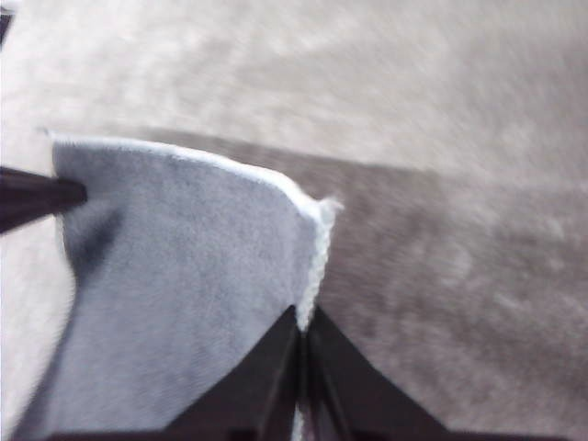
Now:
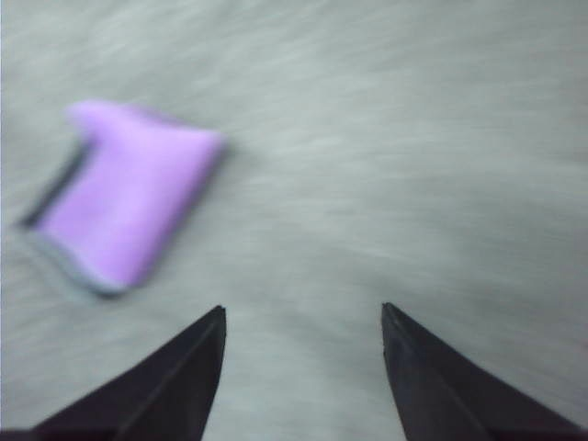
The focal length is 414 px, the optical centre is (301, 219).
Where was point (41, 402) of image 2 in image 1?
out of view
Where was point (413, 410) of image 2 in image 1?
on the gripper
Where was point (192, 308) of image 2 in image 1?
out of view
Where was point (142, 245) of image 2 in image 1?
out of view
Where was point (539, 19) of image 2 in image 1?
out of view
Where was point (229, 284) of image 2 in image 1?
out of view
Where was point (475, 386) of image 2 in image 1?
on the gripper
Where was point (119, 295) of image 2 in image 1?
out of view
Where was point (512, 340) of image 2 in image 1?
out of view
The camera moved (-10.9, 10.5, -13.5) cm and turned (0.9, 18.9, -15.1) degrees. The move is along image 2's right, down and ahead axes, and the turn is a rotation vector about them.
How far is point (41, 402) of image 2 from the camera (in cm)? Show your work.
Match in image 1: out of view, so can't triangulate
Depth ≈ 26.5 cm
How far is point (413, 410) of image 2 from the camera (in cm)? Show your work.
Match in image 1: it moves with the camera, so can't triangulate
Depth ≈ 9.6 cm
